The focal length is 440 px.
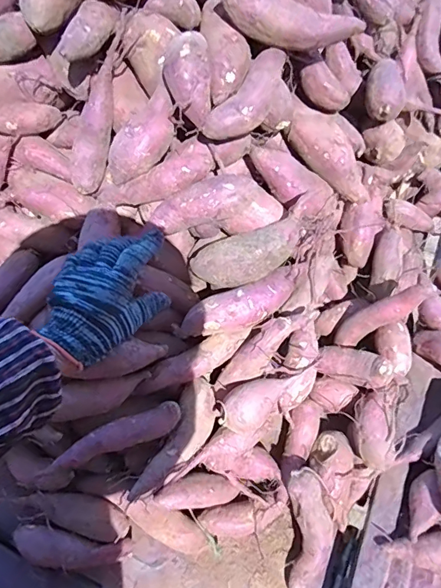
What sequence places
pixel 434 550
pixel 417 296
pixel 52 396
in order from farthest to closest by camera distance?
pixel 417 296 > pixel 434 550 > pixel 52 396

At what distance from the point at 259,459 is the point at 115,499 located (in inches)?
7.15

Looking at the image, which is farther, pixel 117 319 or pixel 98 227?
pixel 98 227

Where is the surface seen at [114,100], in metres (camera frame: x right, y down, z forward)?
(-0.137, -0.251, 0.566)

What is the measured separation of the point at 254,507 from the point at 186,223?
0.361 metres

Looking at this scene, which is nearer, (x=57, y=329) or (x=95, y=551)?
(x=57, y=329)

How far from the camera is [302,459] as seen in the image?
56.2 cm

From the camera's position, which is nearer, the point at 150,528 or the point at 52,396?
the point at 52,396

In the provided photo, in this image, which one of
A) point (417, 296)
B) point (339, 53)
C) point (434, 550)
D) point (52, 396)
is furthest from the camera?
point (339, 53)

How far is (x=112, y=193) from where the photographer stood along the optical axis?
55.5cm

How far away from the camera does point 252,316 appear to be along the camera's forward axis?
0.534 meters

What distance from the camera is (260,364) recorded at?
53.5cm

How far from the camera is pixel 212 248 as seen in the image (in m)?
0.541

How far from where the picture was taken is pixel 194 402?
1.764 feet

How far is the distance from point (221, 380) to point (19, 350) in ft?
0.868

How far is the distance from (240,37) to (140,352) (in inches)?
15.57

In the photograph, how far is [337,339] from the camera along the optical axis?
0.625 metres

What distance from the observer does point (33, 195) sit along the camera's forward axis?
1.905 feet

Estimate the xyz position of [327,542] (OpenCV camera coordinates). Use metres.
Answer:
(0.125, 0.291, 0.511)

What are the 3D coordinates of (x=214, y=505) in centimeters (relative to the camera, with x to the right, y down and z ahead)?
(-0.7, 26.2, 53.9)

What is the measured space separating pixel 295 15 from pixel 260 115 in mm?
115

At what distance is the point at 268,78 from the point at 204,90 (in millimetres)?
76

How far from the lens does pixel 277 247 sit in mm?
523
